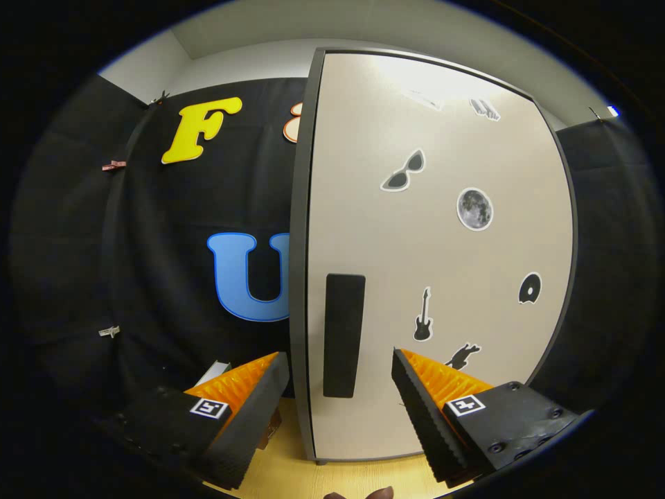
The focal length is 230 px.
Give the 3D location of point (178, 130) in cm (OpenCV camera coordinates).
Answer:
(-64.3, -57.4, 64.9)

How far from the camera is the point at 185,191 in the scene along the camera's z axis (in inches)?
25.96

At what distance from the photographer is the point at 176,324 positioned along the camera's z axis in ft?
2.10

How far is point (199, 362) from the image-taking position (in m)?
0.64

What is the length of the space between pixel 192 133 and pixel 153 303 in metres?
0.76

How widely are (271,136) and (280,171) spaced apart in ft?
0.57

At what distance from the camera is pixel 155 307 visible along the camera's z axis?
62.9 centimetres

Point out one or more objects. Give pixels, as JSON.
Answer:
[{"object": "cabinet door", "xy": [445, 276]}, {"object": "wooden tabletop", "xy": [300, 479]}, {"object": "moon", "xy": [474, 209]}, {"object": "guitar", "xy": [422, 315]}]

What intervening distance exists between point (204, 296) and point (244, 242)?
0.835 feet

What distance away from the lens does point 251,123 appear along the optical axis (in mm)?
687

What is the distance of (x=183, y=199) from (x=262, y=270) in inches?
16.21

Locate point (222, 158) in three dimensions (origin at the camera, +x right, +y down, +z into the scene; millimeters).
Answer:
(-387, -371, 676)

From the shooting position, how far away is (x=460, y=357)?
0.20 meters

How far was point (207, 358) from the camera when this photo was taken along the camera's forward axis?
64.5 centimetres

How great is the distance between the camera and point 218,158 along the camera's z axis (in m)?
0.67
